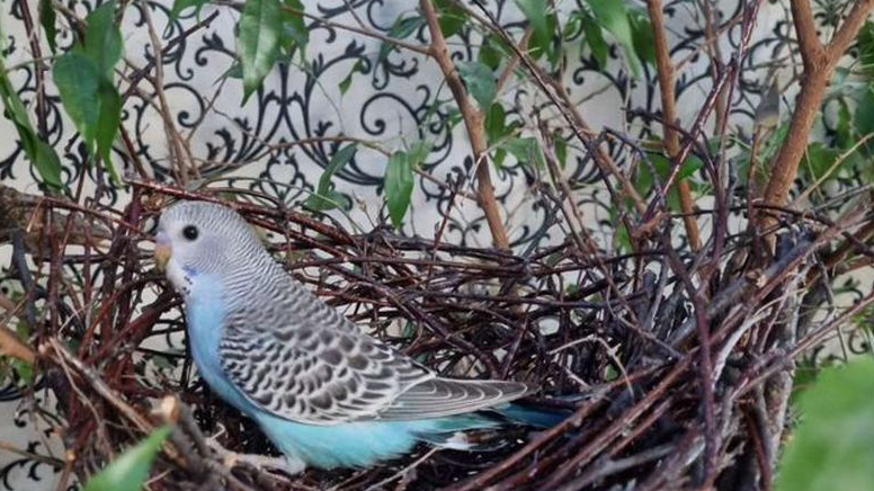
Before the grasp: does the bird fit within a 0.07 meters grip aperture? Write 1 for yes and 0 for no.
1
i need the depth for the bird
Use m.
0.542 meters
